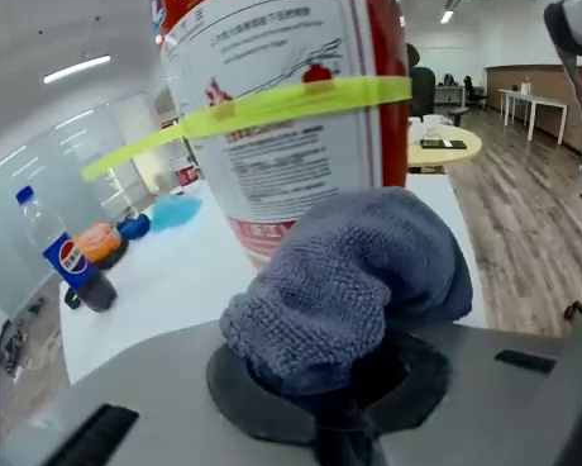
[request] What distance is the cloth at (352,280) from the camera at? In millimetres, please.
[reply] 64
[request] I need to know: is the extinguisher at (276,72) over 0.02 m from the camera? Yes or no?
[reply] Yes
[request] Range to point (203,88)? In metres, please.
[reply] 0.062
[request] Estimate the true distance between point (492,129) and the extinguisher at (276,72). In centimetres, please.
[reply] 451.2
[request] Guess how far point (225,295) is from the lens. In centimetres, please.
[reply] 24.6
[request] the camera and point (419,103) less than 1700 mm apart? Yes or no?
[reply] Yes
